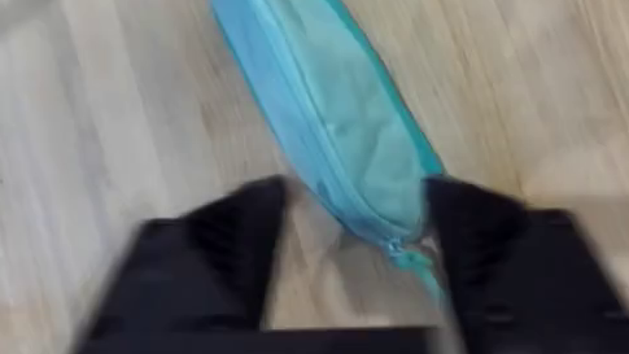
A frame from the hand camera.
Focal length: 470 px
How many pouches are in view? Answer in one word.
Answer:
One
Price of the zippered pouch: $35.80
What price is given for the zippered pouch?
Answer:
$35.80
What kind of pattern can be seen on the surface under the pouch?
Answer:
Light wood grain
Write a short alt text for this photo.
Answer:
A blue and teal zippered pouch lies on a light wooden surface between two black gripper fingers.
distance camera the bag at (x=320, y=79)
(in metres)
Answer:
0.247 m, roughly.
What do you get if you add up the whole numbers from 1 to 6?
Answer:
Adding the whole numbers from 1 to 6 gives 21.
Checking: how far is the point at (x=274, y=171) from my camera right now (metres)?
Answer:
Looks like 0.349 m.
